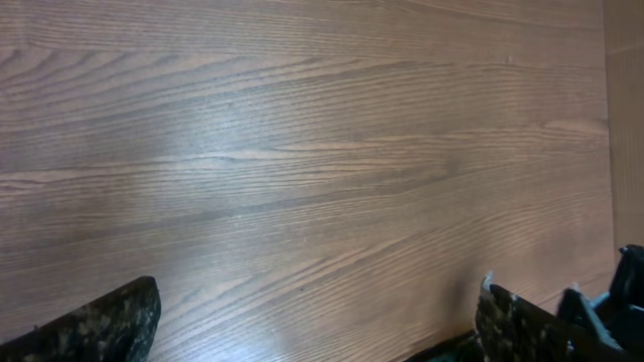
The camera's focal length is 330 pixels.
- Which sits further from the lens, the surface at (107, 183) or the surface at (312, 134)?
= surface at (312, 134)
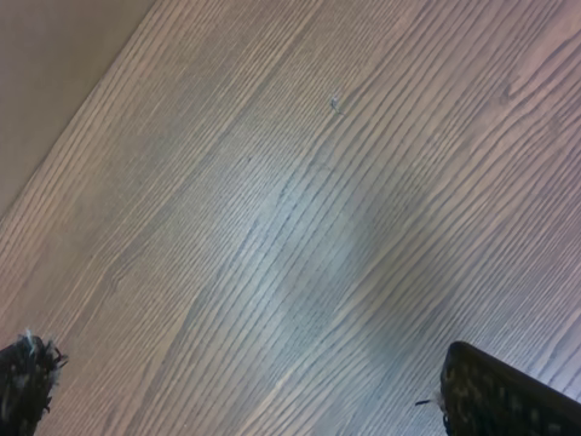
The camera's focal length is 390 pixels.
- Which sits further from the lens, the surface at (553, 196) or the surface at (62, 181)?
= surface at (62, 181)
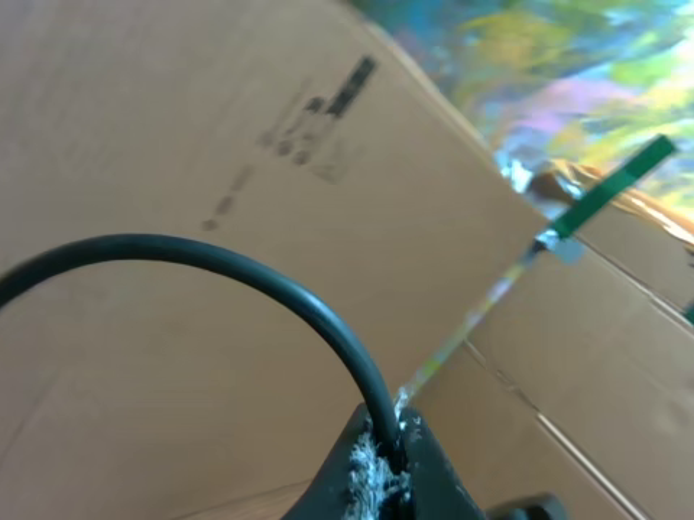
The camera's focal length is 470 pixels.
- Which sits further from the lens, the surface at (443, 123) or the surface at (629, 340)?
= surface at (629, 340)
